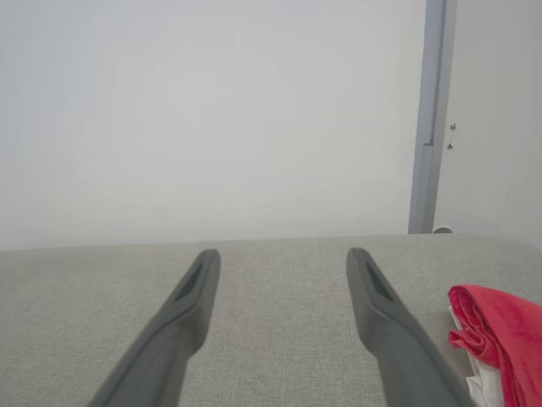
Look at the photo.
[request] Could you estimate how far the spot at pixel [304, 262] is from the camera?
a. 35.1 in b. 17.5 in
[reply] b. 17.5 in
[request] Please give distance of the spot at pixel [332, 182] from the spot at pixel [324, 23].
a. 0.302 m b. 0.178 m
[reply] a. 0.302 m
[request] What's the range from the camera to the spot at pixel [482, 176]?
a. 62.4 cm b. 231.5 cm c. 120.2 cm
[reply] a. 62.4 cm
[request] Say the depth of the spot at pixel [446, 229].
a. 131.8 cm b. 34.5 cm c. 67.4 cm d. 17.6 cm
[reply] c. 67.4 cm
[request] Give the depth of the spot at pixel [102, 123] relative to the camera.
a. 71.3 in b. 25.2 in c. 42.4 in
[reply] b. 25.2 in
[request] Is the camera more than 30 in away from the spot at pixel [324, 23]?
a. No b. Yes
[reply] a. No
